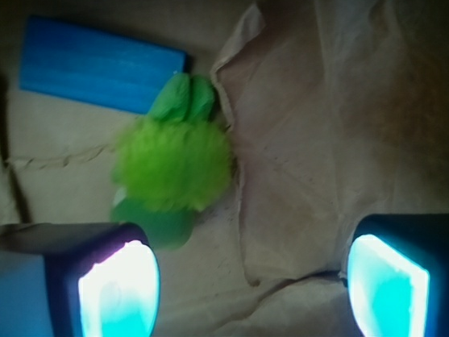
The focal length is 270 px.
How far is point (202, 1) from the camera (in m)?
0.114
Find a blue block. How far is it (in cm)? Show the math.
Pixel: (73, 62)
Endpoints: (93, 103), (108, 33)
Size in pixels = √((108 - 93)² + (103 - 33)²) = 72 px
Actual size ≈ 2.7 cm
Depth = focal length · actual size / size in pixels = 270 · 2.7 / 72 = 10.1 cm
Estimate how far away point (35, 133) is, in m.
0.110
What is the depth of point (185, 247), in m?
0.134
